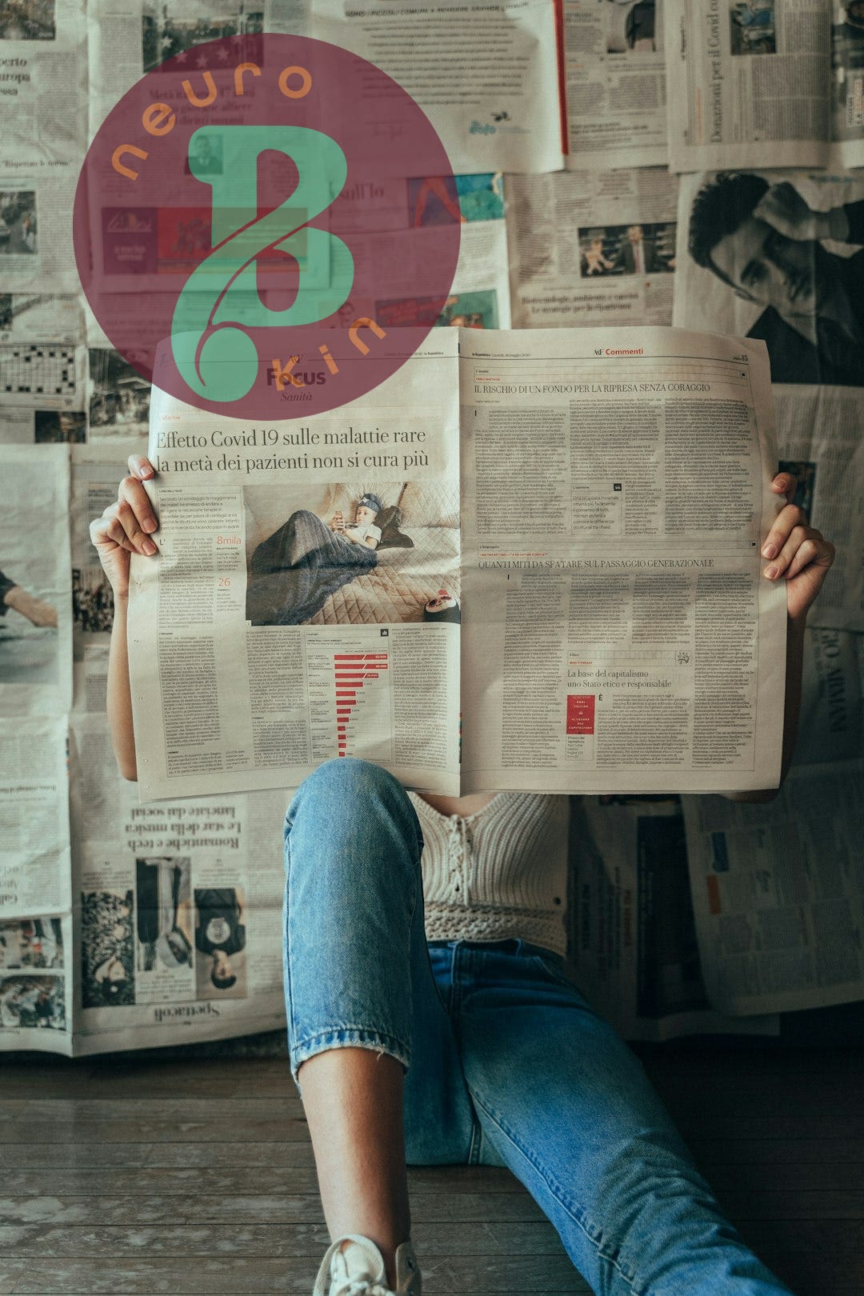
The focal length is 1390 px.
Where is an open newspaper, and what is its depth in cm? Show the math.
Location: (529, 573)
Edges: (130, 630), (767, 526)
Apparent size = √((767 - 130)² + (630 - 526)²) = 645 px
True size ≈ 70.4 cm
Depth = focal length × true size / apparent size = 1390 × 70.4 / 645 = 151.7 cm
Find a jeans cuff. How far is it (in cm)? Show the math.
Location: (347, 1042)
Edges: (288, 1050), (410, 1049)
Apparent size = √((410 - 288)² + (1050 - 1049)²) = 122 px
True size ≈ 11.2 cm
Depth = focal length × true size / apparent size = 1390 × 11.2 / 122 = 127.6 cm
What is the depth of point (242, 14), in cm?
180.3
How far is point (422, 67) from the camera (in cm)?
180.3
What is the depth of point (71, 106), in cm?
181.5
